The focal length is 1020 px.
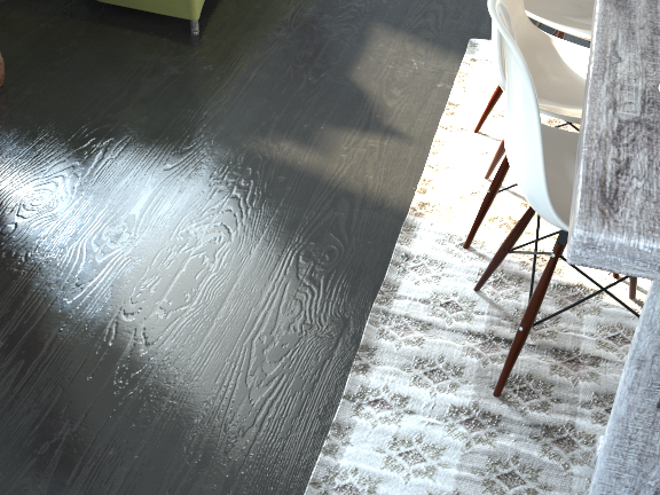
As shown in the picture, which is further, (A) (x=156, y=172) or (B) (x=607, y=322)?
(A) (x=156, y=172)

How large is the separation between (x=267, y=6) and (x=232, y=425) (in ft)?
7.77

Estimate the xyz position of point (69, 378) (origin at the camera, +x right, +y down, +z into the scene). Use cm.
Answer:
(-57, 29, 220)

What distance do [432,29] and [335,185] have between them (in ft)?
4.16

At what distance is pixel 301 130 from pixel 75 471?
5.04 feet

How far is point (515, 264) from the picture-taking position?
8.69 feet

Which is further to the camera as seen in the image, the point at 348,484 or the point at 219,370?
the point at 219,370

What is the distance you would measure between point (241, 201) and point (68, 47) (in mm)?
1206

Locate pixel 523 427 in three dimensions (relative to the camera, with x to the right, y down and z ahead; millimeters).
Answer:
(406, 380, 2144)

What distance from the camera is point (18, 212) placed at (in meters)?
2.73

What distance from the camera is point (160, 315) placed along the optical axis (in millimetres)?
2397

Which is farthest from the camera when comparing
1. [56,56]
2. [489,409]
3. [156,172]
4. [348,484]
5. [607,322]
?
[56,56]

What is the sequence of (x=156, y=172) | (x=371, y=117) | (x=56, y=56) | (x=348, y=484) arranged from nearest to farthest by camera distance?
(x=348, y=484), (x=156, y=172), (x=371, y=117), (x=56, y=56)

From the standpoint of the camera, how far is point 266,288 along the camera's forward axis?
98.9 inches

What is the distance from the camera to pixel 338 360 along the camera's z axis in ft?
7.54

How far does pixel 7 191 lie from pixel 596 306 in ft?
5.29

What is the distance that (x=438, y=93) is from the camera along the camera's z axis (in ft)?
11.4

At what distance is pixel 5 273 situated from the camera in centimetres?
250

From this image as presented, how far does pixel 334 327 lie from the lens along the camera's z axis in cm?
240

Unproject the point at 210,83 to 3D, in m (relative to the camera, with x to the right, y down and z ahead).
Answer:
(-0.41, -0.56, 3.46)

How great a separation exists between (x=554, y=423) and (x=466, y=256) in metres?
0.63

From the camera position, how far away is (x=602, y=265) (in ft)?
4.49

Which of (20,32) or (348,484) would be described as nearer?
(348,484)
